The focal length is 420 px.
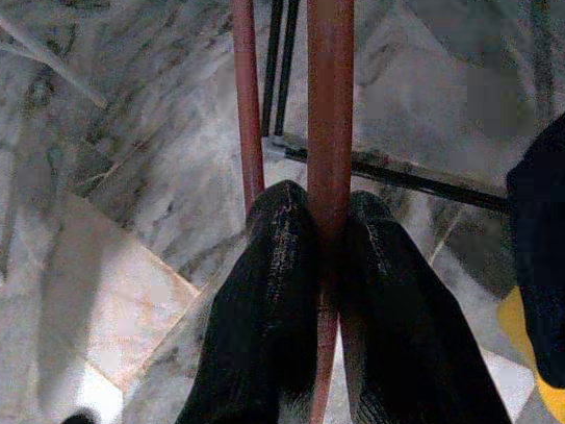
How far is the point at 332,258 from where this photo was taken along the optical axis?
83mm

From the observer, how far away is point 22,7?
0.958m

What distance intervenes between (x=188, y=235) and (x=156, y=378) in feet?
0.805

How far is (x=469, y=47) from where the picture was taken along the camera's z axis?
0.912 m

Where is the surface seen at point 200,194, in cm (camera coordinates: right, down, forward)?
(-15.7, -3.3, 80.8)

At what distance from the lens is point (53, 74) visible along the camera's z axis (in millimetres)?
903

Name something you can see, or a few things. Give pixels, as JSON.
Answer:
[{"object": "pink hanger", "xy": [329, 78]}]

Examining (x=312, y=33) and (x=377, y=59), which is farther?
(x=377, y=59)

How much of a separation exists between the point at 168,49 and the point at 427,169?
61.3 centimetres

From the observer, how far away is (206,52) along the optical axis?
92.1 centimetres

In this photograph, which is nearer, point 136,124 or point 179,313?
point 179,313

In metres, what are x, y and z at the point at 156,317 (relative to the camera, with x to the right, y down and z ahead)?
(-0.217, 0.182, 0.734)

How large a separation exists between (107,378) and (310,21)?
29.89 inches

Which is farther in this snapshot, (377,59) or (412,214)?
(377,59)

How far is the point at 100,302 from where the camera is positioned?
746mm

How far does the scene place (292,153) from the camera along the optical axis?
781 millimetres

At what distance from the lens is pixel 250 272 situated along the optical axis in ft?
0.220

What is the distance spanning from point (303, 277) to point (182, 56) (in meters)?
0.948
